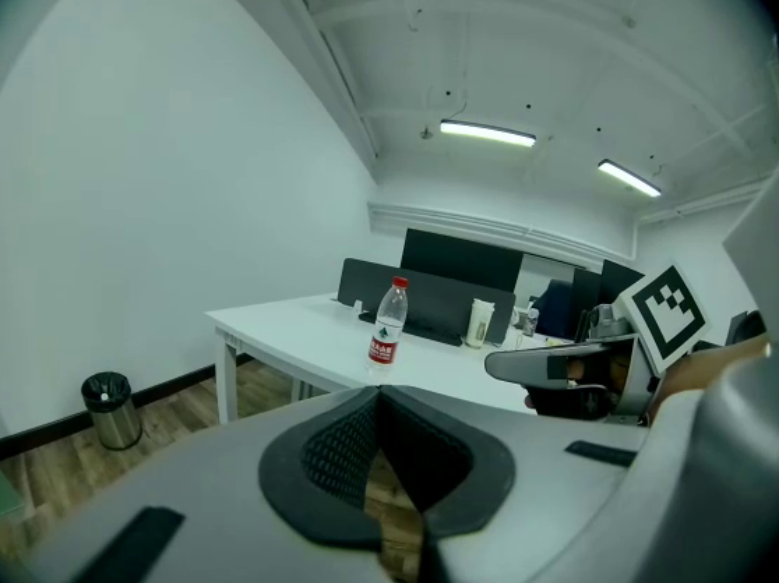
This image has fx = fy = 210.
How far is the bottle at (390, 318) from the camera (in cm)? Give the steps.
Actual size ≈ 21.0 cm
Edges: (376, 367), (402, 277)
Apparent size = √((402 - 376)² + (367 - 277)²) = 94 px
Distance from the camera = focal length × actual size / apparent size = 210 × 21.0 / 94 = 46.9 cm
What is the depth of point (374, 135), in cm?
332.2
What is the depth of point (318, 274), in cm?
245.8
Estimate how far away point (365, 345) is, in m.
0.64
